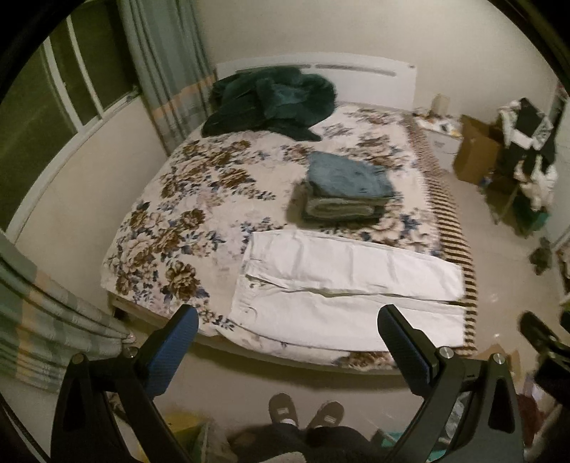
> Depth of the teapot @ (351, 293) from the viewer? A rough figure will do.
I can't see the teapot here.
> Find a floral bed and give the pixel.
(185, 214)
